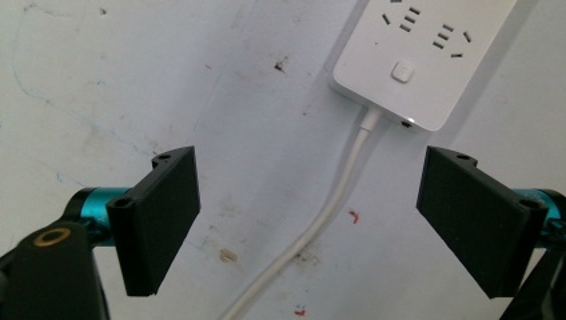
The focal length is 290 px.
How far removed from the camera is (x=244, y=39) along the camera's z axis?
233mm

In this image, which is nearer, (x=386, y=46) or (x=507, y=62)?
(x=386, y=46)

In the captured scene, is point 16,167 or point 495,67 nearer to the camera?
point 495,67

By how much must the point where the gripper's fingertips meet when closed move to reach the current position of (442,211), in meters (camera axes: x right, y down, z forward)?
(0.043, 0.015, -0.015)

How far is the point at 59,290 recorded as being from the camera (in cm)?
5.0

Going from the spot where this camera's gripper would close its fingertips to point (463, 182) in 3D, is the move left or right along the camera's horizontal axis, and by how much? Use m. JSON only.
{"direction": "right", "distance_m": 0.043}

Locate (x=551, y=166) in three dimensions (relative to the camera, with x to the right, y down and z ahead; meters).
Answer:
(0.208, 0.004, 0.223)

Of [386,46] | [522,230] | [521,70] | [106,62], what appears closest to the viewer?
[522,230]

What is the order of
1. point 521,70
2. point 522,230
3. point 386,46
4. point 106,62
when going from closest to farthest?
point 522,230 → point 386,46 → point 521,70 → point 106,62

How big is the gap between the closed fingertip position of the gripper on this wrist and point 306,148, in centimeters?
12.6

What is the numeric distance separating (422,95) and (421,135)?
42mm

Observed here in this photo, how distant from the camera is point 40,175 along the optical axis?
10.11 inches

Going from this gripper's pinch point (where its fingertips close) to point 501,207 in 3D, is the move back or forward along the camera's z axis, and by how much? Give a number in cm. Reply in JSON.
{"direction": "back", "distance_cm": 4.0}

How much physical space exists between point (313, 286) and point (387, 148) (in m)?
0.131

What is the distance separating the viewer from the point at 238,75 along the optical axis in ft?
0.773

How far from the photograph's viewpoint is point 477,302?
9.30 inches

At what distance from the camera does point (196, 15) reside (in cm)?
23.4

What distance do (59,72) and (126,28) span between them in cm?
7.1

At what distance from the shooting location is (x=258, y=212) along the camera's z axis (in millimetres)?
244

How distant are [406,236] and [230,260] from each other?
0.149 m

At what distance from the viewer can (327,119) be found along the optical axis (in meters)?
0.233

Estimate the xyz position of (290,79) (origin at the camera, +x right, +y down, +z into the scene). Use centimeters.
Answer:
(0.6, -6.5, 23.3)

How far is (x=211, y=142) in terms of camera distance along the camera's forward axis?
24.2cm

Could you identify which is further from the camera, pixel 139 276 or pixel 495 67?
pixel 495 67

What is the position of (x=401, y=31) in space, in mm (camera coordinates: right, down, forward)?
(80, -88, 196)

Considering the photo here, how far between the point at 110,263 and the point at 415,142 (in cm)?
28.3

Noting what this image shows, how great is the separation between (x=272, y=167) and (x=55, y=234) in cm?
17.9
